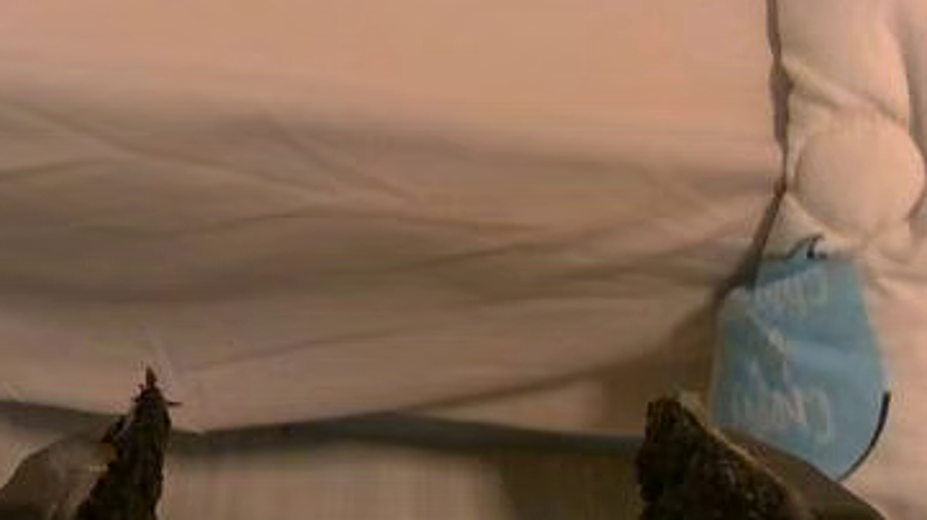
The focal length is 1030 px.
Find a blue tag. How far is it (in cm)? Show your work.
Position in the image: (797, 367)
Edges: (721, 310), (890, 390)
Size in the image = √((890 − 721)² + (390 − 310)²) = 187 px
Real size ≈ 6.1 cm
Distance = focal length × real size / size in the image = 1030 × 6.1 / 187 = 33.6 cm
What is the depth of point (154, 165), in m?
0.359
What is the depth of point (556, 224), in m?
0.352
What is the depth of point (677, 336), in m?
0.399
